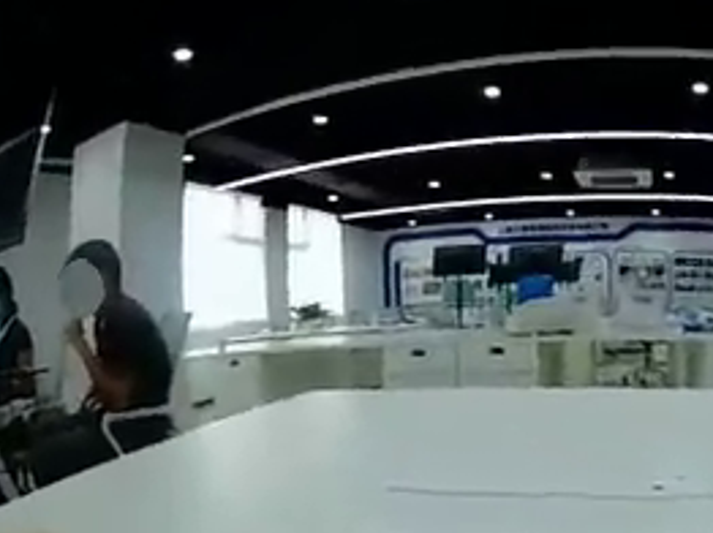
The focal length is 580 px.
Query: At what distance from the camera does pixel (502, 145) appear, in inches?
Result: 223.7in
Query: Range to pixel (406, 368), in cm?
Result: 280.8cm
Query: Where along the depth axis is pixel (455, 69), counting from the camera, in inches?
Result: 163.3in
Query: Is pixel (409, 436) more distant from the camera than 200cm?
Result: no
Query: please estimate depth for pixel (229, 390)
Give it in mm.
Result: 3320mm
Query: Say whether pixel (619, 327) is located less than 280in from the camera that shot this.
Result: yes
